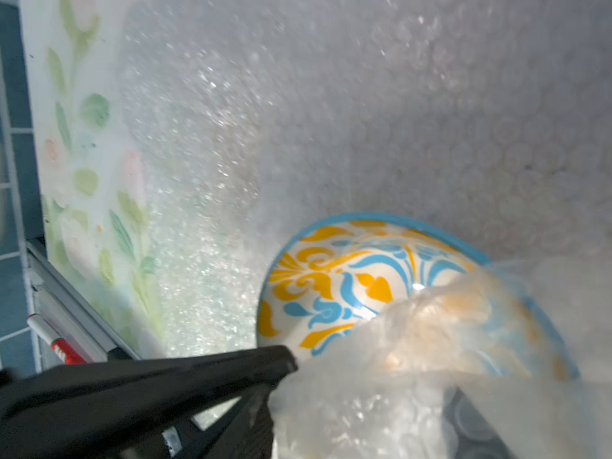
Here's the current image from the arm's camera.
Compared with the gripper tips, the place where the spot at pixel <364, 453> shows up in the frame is lower.
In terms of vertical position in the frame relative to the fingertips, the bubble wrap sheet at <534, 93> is further up.
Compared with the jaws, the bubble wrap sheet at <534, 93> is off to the right.
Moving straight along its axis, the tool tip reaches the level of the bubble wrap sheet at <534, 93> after 6 cm.
